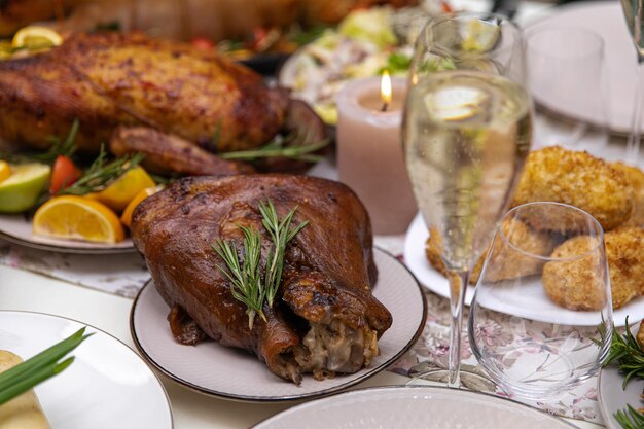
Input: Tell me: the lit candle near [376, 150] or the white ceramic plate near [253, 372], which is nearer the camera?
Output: The white ceramic plate.
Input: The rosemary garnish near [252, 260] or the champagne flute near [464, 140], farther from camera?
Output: The rosemary garnish.
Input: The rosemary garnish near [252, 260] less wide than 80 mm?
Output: Yep.
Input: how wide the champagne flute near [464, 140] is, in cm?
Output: Roughly 6.9 cm.
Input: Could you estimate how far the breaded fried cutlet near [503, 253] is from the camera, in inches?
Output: Roughly 32.4 in.
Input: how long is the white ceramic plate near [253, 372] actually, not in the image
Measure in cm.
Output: Roughly 18.0 cm.
